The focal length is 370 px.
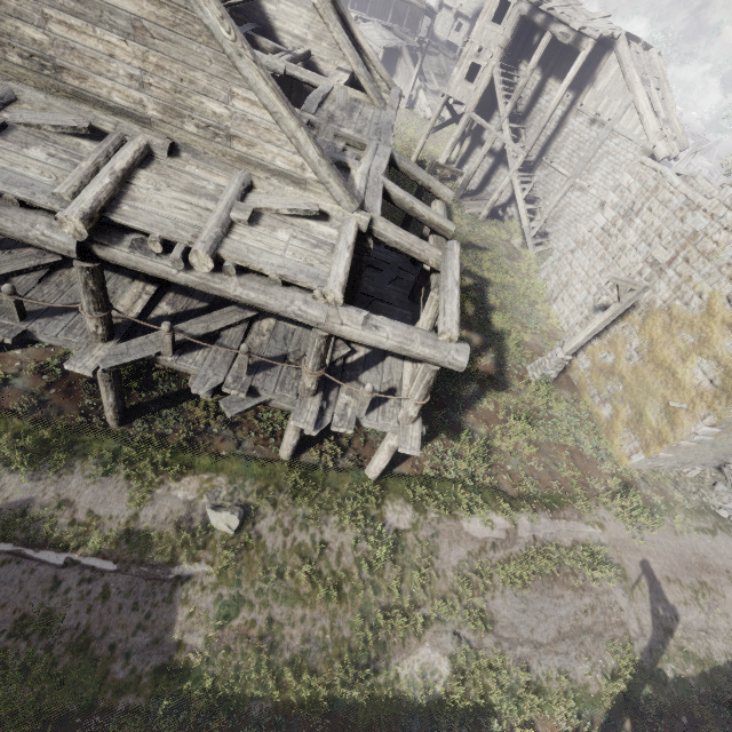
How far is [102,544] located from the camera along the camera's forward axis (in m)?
7.51

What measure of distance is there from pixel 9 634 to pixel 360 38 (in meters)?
22.2

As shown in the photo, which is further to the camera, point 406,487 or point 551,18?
point 551,18

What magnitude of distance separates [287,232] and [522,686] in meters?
11.0

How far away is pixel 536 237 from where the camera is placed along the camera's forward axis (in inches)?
964

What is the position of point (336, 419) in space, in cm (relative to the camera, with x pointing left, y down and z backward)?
(65, 119, -821)

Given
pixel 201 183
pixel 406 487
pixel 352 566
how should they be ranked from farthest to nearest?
pixel 406 487, pixel 352 566, pixel 201 183

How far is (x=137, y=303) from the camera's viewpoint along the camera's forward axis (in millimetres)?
8055

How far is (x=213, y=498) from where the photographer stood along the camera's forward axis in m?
8.63

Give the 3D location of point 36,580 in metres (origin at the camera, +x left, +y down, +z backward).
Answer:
(6.19, 4.03, -6.87)

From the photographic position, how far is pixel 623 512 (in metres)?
12.0

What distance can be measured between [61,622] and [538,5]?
29.6m

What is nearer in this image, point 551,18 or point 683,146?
point 551,18

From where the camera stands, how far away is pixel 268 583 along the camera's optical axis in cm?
796

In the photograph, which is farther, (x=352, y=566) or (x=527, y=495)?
(x=527, y=495)

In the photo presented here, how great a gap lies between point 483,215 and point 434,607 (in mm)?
22960

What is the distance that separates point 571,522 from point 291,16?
22582 mm

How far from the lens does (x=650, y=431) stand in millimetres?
12484

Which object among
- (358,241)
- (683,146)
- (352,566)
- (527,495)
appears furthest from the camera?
(683,146)

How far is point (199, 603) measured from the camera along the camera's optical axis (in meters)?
7.42

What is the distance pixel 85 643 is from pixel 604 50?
30.3m

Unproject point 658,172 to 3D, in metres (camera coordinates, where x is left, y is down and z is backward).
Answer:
(-11.73, -7.78, -14.70)

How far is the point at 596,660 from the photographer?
8953 millimetres
